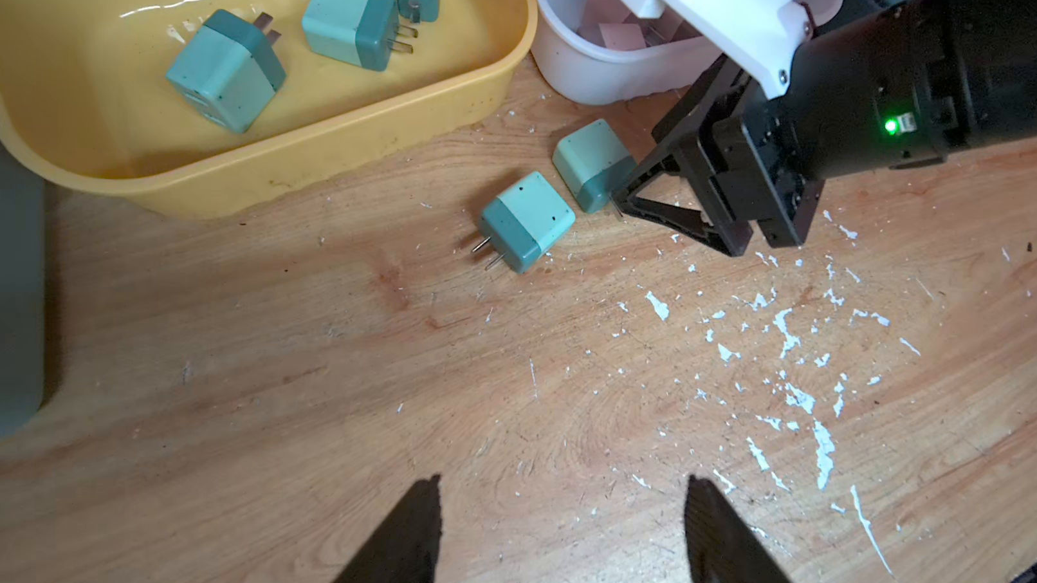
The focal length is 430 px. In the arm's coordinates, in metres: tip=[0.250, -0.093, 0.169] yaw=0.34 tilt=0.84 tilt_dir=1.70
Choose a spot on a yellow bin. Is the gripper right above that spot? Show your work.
Yellow bin: pixel (333, 161)
Spot straight below the gripper: (493, 451)
Offset right in the picture ≈ -0.096 m
Offset up in the picture ≈ 0.138 m
Picture right, in the arm's axes = (cos(yaw), sin(yaw)) = (cos(0.34), sin(0.34)) = (0.943, 0.333)
Picture up, in the arm's axes = (-sin(yaw), cos(yaw)) = (-0.333, 0.943)
Move = offset right × picture right + offset up × picture up = -0.096 × (0.943, 0.333) + 0.138 × (-0.333, 0.943) = (-0.136, 0.098) m
Target = tip + move = (0.250, -0.093) + (-0.136, 0.098) = (0.114, 0.005) m
Length of the move = √((-0.136)² + 0.098²) = 0.168 m
Lined up (within 0.02 m)? 0.168 ≥ 0.02, so no
